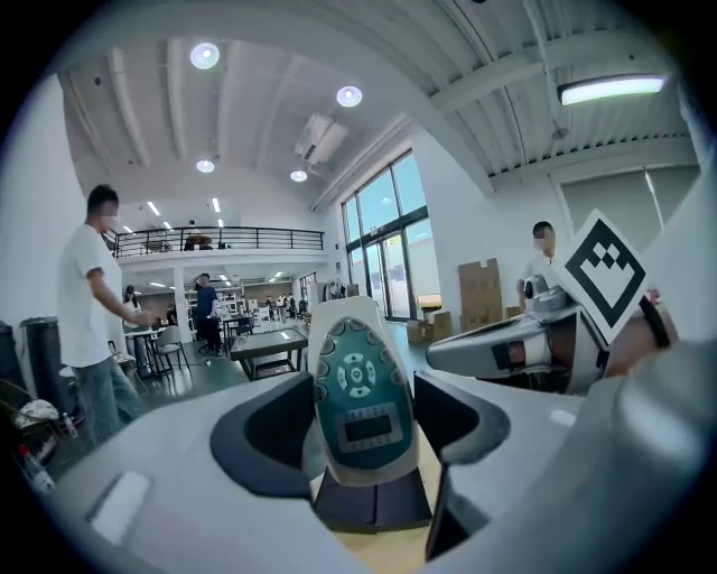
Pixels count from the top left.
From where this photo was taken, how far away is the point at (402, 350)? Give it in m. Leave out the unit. 2.51
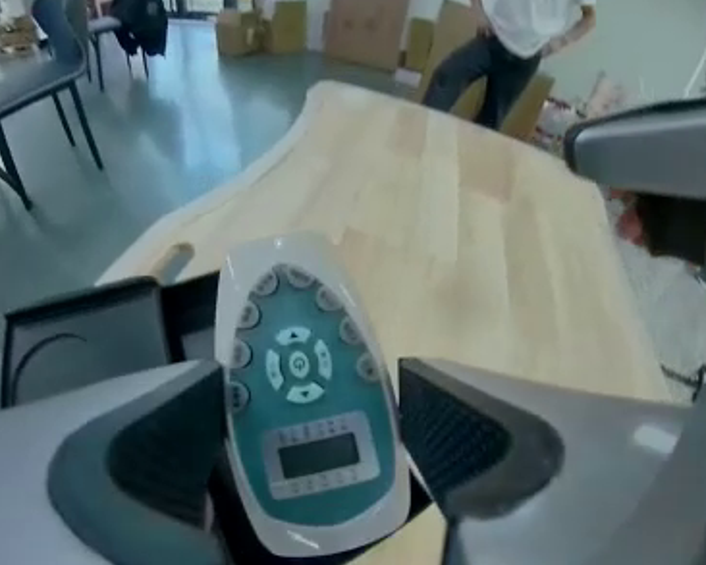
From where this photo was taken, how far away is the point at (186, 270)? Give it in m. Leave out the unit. 0.29
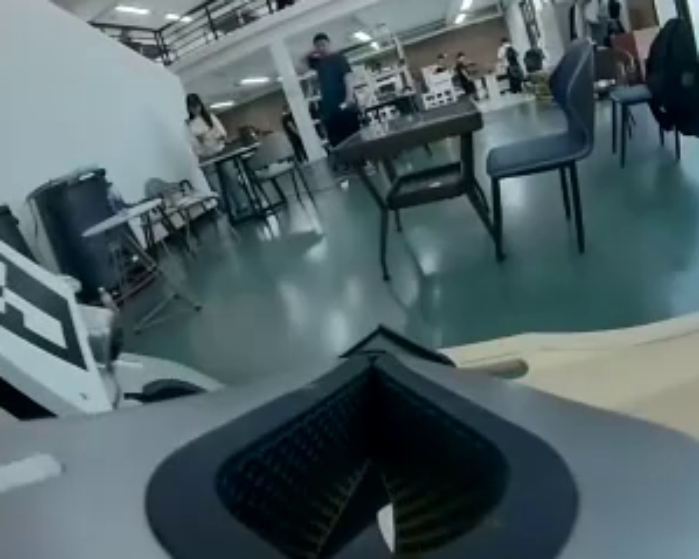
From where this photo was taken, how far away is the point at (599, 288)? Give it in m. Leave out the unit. 1.06
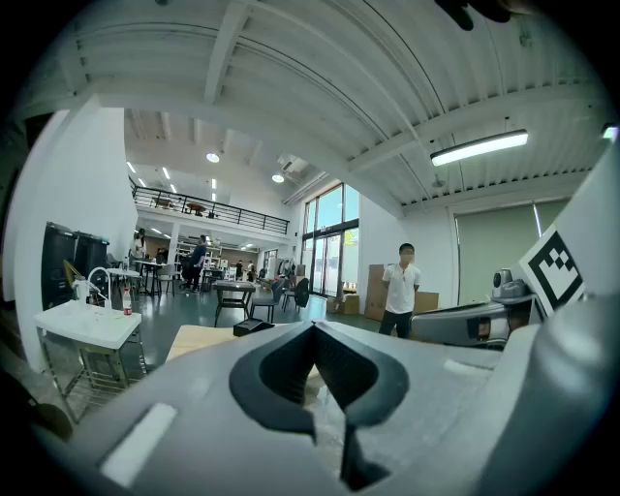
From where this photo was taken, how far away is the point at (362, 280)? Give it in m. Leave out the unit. 3.52
